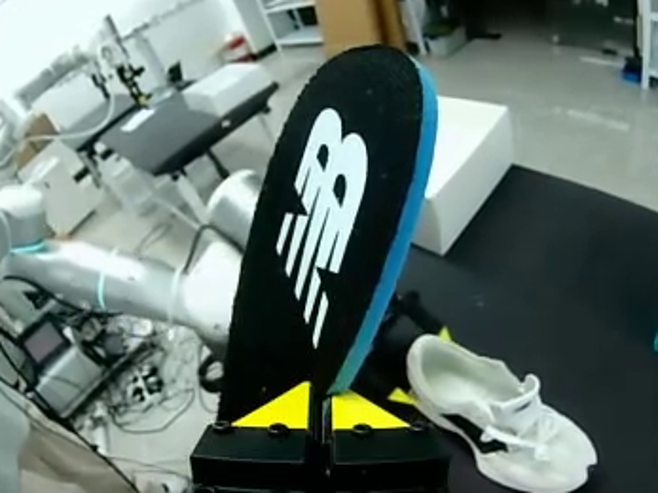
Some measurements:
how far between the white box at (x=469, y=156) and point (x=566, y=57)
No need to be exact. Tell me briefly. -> Estimated: 2.9 m.
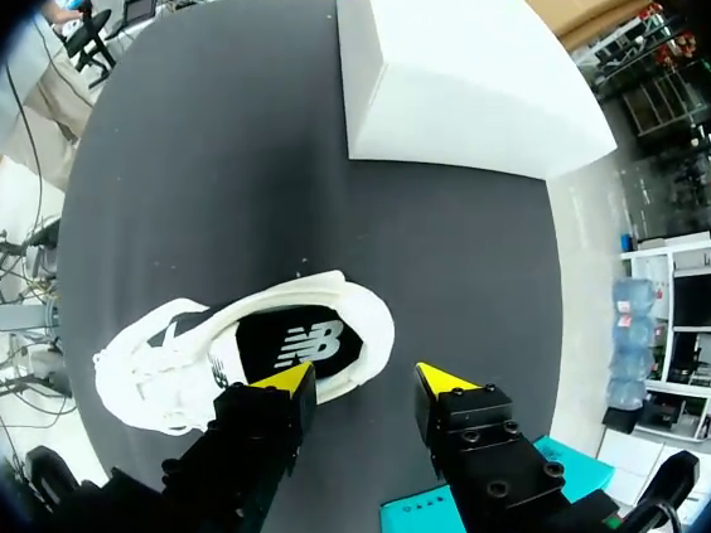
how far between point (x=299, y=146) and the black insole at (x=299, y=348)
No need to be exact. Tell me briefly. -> Estimated: 0.2 m.
